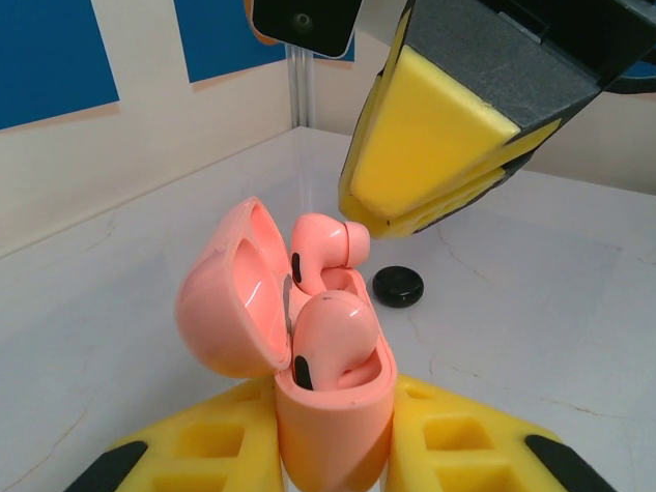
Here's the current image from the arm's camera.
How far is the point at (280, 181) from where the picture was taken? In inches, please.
The camera is 24.8 inches from the point at (280, 181).

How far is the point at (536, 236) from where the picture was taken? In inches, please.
The camera is 19.0 inches from the point at (536, 236).

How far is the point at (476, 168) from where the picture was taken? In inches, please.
The camera is 4.1 inches from the point at (476, 168).

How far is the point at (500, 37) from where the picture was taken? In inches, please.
The camera is 4.3 inches from the point at (500, 37).

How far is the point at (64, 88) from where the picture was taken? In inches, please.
The camera is 19.8 inches from the point at (64, 88).

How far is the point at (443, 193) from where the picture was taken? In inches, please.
The camera is 4.3 inches from the point at (443, 193).

